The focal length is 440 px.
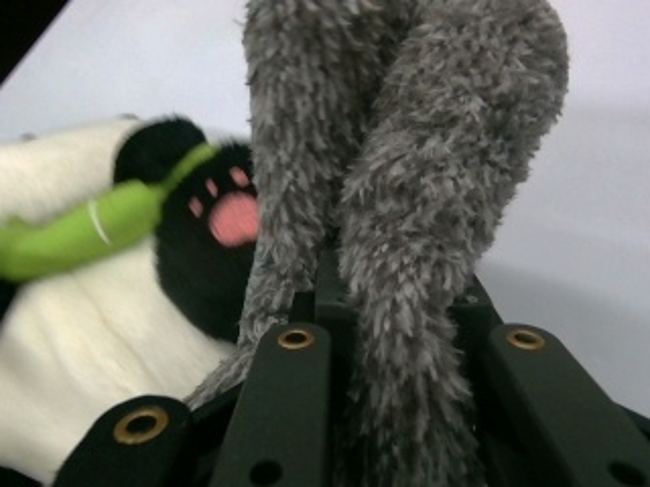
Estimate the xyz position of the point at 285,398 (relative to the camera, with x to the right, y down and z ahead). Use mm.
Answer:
(-5, 21, 59)

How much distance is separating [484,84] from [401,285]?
4.1 centimetres

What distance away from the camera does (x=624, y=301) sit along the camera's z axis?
160 millimetres

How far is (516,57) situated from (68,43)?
0.53m

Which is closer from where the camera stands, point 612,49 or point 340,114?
point 340,114

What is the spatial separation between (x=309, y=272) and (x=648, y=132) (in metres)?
0.17

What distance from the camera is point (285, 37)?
3.57 inches

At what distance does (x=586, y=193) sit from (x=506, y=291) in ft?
0.18

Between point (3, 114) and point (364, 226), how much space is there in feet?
1.72

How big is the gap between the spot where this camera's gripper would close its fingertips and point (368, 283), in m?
0.04

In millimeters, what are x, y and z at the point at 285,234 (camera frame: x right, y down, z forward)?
(-8, -2, 97)

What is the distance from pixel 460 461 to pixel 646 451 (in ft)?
0.09

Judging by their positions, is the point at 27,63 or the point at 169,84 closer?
the point at 169,84

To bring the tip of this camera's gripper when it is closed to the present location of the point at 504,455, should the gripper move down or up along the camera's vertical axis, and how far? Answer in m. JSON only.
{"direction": "down", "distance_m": 0.025}

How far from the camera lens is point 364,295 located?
0.08m

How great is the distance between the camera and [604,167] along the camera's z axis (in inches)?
7.16

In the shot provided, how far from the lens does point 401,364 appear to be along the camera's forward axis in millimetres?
70

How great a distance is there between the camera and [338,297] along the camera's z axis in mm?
80

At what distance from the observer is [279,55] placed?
92 mm

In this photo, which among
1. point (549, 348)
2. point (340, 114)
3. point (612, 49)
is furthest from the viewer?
point (612, 49)

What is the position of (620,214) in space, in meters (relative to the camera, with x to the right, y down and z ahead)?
(0.120, -0.012, 0.172)

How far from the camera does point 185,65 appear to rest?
1.177 feet

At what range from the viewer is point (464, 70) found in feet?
0.27

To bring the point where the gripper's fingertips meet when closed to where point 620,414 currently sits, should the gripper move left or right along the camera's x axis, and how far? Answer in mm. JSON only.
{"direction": "right", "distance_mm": 23}

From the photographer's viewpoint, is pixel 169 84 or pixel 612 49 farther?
pixel 169 84

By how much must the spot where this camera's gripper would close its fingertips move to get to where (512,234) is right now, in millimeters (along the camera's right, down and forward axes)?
(67, -10, 76)

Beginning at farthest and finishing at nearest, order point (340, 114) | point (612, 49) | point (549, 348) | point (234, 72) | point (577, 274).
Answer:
point (234, 72)
point (612, 49)
point (577, 274)
point (340, 114)
point (549, 348)
